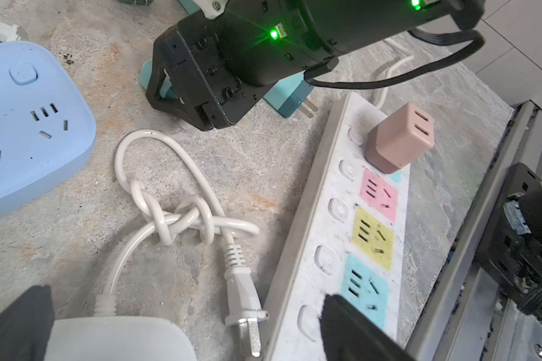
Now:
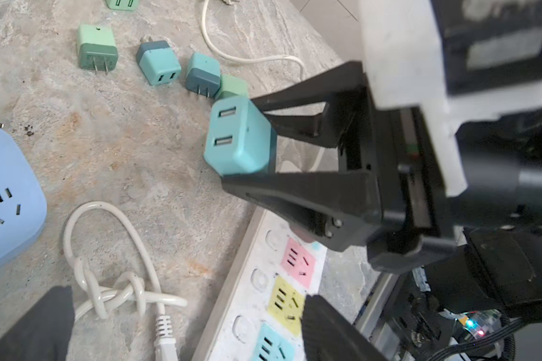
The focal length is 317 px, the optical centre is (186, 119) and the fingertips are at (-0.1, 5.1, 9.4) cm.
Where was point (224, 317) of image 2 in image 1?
[303, 246]
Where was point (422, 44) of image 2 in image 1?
out of view
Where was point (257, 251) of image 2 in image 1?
[331, 180]
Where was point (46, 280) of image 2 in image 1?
[99, 207]
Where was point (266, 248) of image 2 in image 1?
[341, 178]
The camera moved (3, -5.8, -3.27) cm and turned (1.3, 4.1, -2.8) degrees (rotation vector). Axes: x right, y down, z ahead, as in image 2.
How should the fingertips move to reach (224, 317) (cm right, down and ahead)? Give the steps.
Same point in image 1: (303, 246)
Lens distortion: small, but non-square pixels can throw off triangulation
Estimated depth ≈ 25.5 cm
Right of the camera ≈ 3.0 cm
Down from the camera ≈ 14.8 cm
From the fingertips = (right, down, depth) − fingertips = (3.0, 14.8, 25.5) − (-0.1, 5.1, 9.4) = (3.1, 9.7, 16.1) cm
Between the fingers? no
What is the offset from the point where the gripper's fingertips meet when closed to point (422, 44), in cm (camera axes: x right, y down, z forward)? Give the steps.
Same point in image 1: out of view, so can't triangulate
Estimated depth ≈ 9.1 cm
Right of the camera ≈ 6.8 cm
Down from the camera ≈ -2.0 cm
From the fingertips = (right, down, depth) − fingertips = (6.8, -2.0, 9.1) − (-0.1, 5.1, 9.4) = (6.9, -7.1, -0.3) cm
Between the fingers? no
